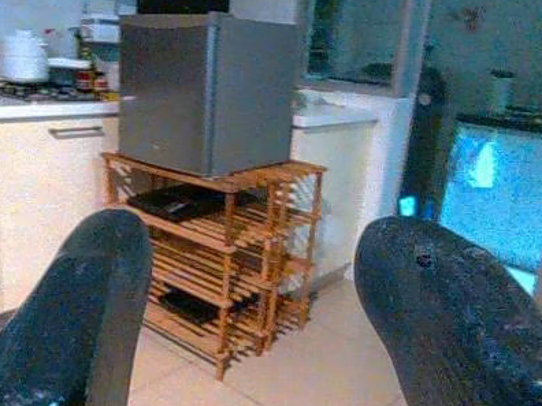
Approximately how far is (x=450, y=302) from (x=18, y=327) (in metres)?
0.056

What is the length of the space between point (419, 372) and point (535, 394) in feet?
0.073

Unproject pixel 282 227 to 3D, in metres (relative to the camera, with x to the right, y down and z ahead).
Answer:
(0.028, 0.068, 1.563)

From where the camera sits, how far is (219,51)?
4.304 ft

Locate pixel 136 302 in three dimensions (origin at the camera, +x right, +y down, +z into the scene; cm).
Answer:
(-2.3, 1.7, 9.1)

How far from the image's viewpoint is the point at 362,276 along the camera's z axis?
0.106 metres

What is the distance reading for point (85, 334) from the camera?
0.210 ft

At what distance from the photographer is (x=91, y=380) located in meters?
0.061

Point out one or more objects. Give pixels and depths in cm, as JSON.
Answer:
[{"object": "wooden rack", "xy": [221, 244], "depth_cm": 142.1}, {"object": "grey mini fridge", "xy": [205, 90], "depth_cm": 132.2}]

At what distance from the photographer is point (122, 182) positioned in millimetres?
1650

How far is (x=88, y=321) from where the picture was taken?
66 millimetres

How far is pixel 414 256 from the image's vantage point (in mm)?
87

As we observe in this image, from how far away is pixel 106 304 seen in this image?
6.9 centimetres

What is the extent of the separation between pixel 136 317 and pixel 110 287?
20 mm
